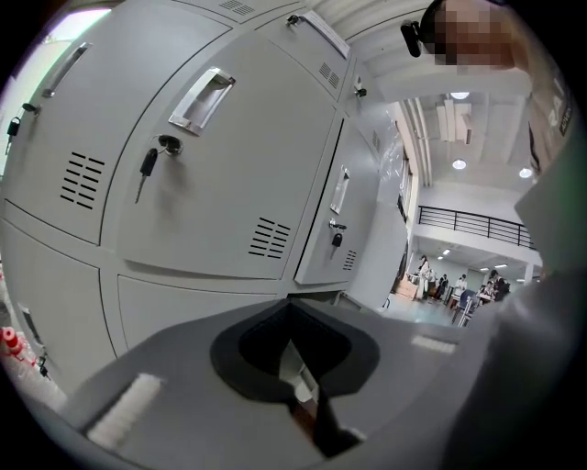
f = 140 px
(1) Please give distance of the spot at (379, 250) from the spot at (219, 288).
A. 2537 mm B. 1186 mm C. 555 mm
Solution: C
(2) does the camera sit more than 80 mm from the spot at (219, 288)
A. No B. Yes
Solution: B
(3) How far does the camera sit from the spot at (350, 123)?
A. 156 mm B. 41 mm C. 305 mm D. 80 mm
Solution: C
(4) From where this photo was taken, how far away is the spot at (248, 185)?
A. 190 mm B. 22 mm C. 93 mm D. 45 mm
Solution: A
(5) So how far away from us is the spot at (317, 253) in this picture?
A. 287 mm B. 412 mm
Solution: A
